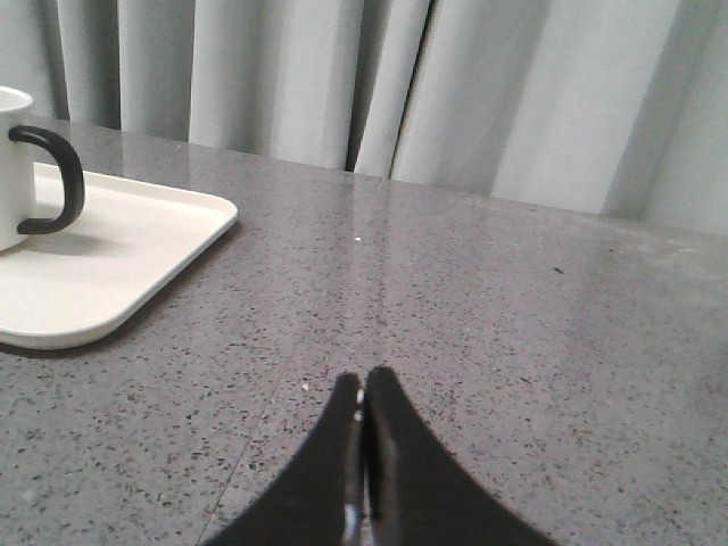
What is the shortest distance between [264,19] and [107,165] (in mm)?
237

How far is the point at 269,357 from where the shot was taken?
286mm

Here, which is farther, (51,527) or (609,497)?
(609,497)

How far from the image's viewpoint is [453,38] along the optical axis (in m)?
0.570

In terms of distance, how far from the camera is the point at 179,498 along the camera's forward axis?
0.202 metres

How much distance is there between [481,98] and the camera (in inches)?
24.15

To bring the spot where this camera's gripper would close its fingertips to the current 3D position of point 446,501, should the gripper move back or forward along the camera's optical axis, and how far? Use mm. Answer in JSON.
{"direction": "back", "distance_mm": 48}

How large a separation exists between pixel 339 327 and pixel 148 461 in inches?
5.28

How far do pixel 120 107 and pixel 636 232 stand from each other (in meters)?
0.614

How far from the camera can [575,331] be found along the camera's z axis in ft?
1.182

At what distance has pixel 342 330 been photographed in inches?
12.63

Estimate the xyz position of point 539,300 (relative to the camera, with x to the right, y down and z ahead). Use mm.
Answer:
(126, 29, 395)

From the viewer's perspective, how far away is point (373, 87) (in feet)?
1.999

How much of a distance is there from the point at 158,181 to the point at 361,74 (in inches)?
9.81

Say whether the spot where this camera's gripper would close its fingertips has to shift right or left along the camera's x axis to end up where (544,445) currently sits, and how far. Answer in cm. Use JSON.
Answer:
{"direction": "right", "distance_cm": 8.0}

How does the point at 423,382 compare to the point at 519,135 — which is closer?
the point at 423,382

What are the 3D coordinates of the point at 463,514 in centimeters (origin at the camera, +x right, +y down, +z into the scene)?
(1.2, 3.0, 6.5)

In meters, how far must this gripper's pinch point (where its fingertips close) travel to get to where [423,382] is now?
0.174

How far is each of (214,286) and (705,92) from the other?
1.818 feet

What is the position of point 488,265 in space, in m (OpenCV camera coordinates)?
(0.101, 0.004, 0.441)

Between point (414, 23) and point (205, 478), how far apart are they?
0.494 metres

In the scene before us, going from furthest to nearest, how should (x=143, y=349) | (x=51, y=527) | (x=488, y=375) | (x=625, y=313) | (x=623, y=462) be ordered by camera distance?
(x=625, y=313), (x=488, y=375), (x=143, y=349), (x=623, y=462), (x=51, y=527)

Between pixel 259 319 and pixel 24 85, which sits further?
pixel 24 85

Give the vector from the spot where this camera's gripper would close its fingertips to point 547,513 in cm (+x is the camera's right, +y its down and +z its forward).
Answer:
(7.0, 6.6, 10.3)

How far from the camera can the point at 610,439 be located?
265mm

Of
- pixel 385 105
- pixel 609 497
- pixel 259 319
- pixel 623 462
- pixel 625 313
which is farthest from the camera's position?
pixel 385 105

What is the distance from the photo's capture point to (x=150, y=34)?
63.8 cm
